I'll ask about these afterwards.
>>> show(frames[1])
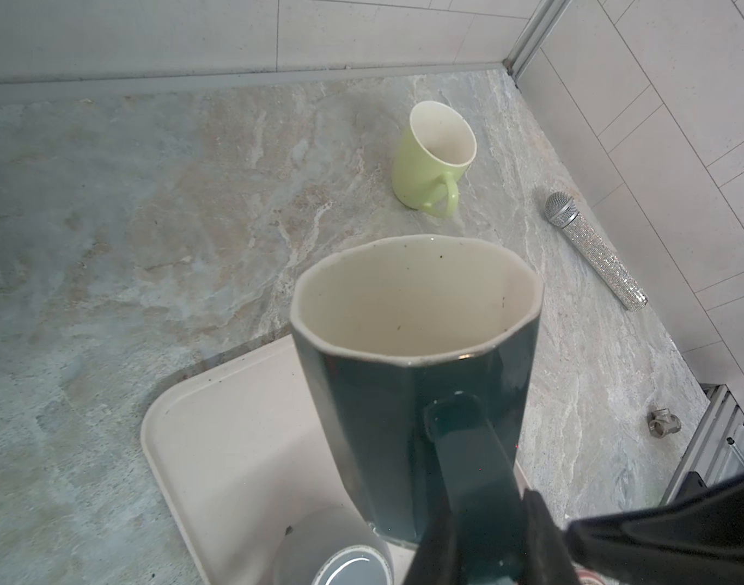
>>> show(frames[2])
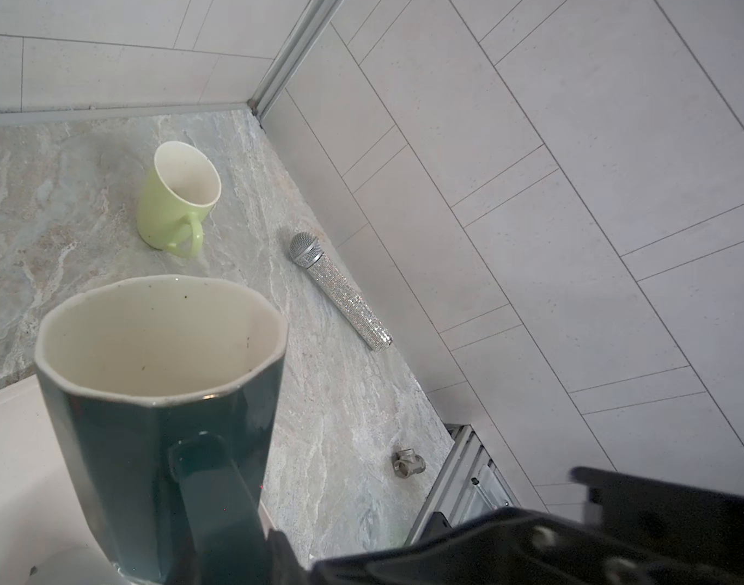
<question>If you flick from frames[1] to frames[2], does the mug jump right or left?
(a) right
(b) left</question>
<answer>(b) left</answer>
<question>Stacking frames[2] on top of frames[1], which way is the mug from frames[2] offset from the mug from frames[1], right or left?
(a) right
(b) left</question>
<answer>(b) left</answer>
